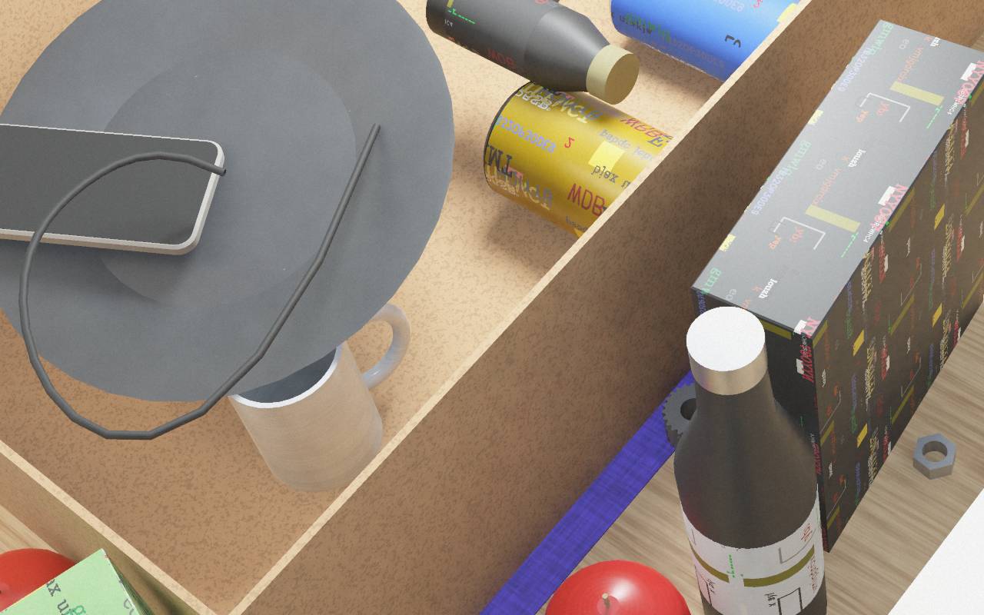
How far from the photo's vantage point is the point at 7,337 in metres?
1.042

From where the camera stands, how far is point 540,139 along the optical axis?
958 mm

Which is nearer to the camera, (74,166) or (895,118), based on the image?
(895,118)

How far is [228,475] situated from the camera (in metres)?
0.953

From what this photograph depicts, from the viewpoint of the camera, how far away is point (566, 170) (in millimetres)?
948

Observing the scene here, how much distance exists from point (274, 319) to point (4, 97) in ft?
0.803

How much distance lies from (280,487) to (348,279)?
130mm

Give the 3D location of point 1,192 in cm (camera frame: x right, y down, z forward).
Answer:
(-26.4, -6.2, 93.6)

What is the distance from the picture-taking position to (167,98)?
967 mm

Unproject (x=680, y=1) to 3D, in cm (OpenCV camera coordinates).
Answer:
(11.0, -17.9, 101.4)

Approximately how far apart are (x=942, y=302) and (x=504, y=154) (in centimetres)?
25.7

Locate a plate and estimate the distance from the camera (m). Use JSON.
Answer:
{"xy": [270, 198], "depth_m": 0.928}

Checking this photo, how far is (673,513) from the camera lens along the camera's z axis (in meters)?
0.891

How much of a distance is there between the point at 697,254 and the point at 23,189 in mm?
363

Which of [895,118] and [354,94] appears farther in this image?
[354,94]

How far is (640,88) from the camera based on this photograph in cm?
106.1

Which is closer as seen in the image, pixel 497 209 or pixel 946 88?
pixel 946 88

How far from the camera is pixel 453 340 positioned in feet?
3.206
